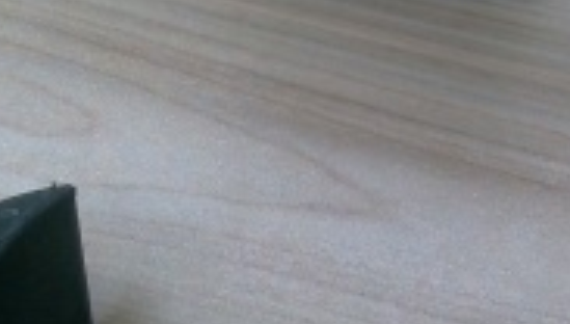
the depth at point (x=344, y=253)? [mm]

102 millimetres

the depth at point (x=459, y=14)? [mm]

121 millimetres

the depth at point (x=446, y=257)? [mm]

100 millimetres

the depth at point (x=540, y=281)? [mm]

96 millimetres

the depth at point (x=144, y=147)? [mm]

114 millimetres

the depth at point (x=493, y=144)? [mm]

108 millimetres

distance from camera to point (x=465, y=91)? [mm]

113 millimetres

